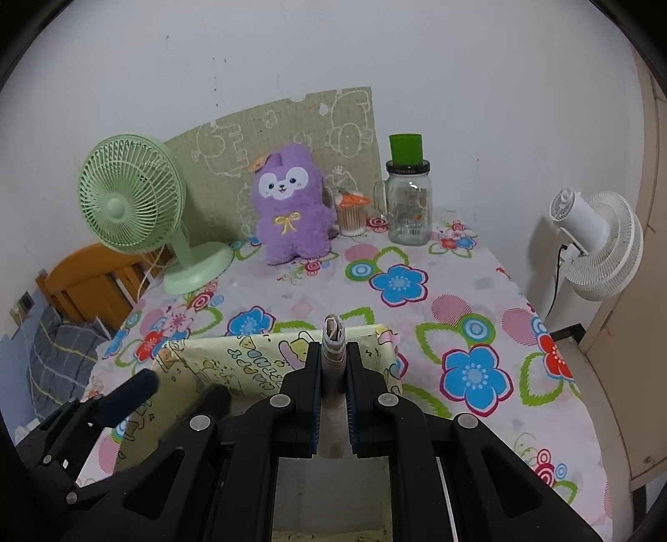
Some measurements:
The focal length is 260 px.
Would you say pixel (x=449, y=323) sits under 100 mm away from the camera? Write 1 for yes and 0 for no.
0
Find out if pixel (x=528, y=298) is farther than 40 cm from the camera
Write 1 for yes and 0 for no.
1
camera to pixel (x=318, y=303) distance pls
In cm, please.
Roughly 34.8 cm from the viewpoint.
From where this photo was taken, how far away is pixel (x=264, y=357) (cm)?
It's about 18.9 cm away.
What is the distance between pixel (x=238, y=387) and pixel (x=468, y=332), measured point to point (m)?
I get 0.251 m.
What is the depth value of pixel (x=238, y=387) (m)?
The camera is 0.214 m from pixel (x=238, y=387).
